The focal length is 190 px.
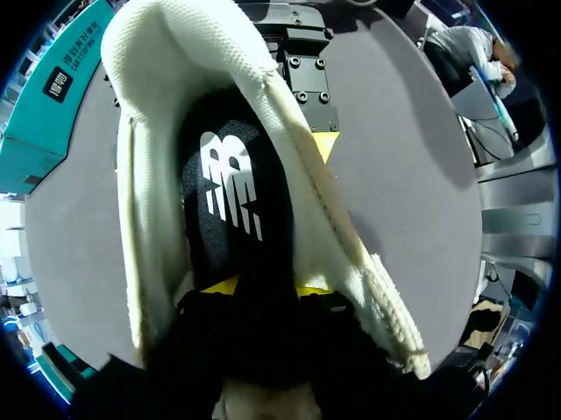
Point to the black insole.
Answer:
[232,201]

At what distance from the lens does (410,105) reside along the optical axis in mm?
150

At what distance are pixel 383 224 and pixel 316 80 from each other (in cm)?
12.7

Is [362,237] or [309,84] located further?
[362,237]

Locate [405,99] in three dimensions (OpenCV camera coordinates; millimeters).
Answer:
(159, -132, 151)

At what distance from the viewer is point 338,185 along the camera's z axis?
0.143 m

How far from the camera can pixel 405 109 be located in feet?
0.491

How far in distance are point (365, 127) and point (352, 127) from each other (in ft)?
0.046

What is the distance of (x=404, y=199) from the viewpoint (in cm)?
14.3

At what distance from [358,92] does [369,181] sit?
97mm

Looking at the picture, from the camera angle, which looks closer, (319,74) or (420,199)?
(319,74)

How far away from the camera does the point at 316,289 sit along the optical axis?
3.58 inches

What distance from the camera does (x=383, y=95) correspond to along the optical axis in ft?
0.491

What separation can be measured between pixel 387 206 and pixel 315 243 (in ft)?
0.340

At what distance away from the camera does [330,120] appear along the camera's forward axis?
0.258ft

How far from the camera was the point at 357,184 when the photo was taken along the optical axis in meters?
0.143

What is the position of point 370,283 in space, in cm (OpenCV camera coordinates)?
(3.9, 3.0, 6.3)

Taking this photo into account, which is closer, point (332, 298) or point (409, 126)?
point (332, 298)
